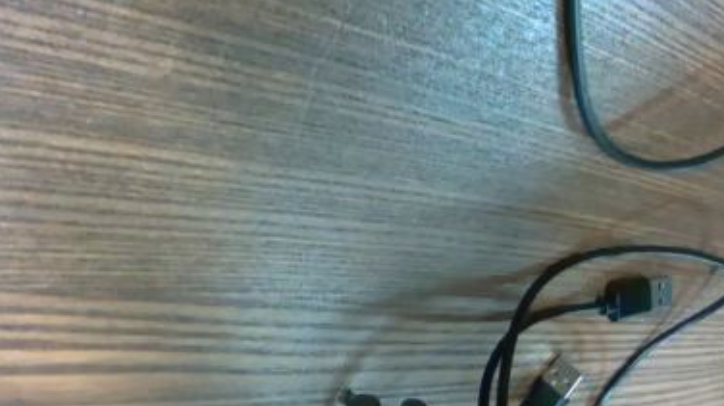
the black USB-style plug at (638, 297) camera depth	23.7 centimeters.
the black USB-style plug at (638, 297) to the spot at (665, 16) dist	11.6 centimeters.
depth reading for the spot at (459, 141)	16.0 centimeters.
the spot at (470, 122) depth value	15.8 centimeters.
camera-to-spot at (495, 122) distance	16.1 centimeters.
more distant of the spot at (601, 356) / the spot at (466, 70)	The spot at (601, 356).
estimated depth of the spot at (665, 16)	16.7 centimeters.
